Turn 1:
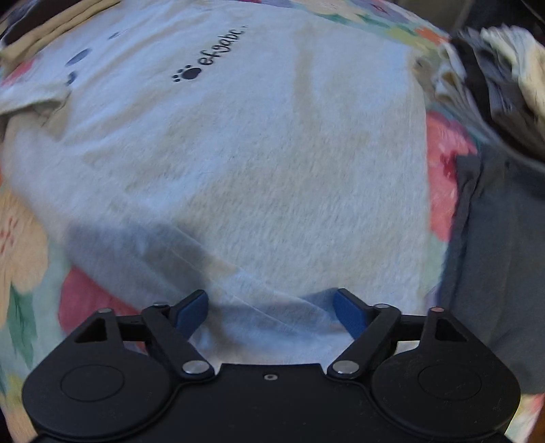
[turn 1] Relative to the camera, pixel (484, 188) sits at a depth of 0.174 m.
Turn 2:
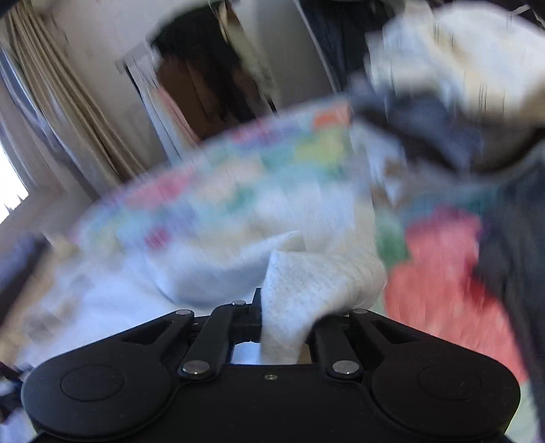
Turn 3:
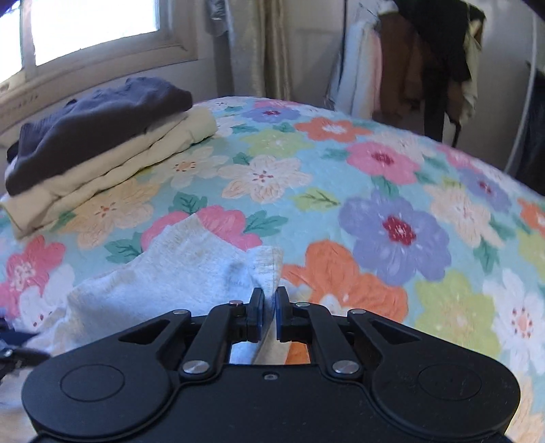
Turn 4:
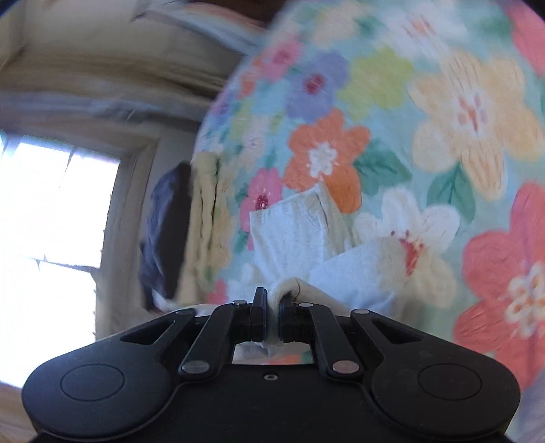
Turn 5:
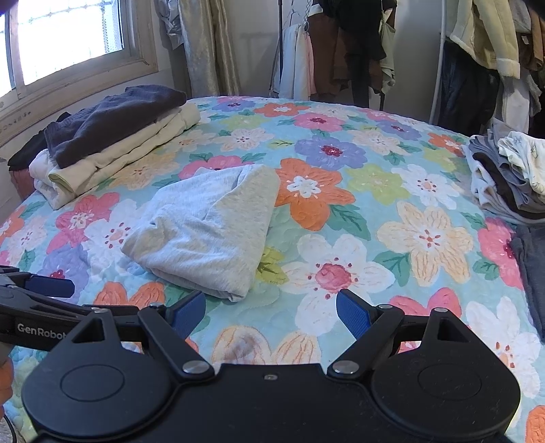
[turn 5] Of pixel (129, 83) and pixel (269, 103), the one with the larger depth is pixel (129, 83).
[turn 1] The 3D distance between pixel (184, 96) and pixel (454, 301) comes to 0.278 m.
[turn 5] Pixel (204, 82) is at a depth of 1.208 m.
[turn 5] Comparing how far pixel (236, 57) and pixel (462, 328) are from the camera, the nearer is pixel (462, 328).
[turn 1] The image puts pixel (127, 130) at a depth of 0.176 m.
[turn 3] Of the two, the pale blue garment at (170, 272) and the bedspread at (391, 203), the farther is the bedspread.
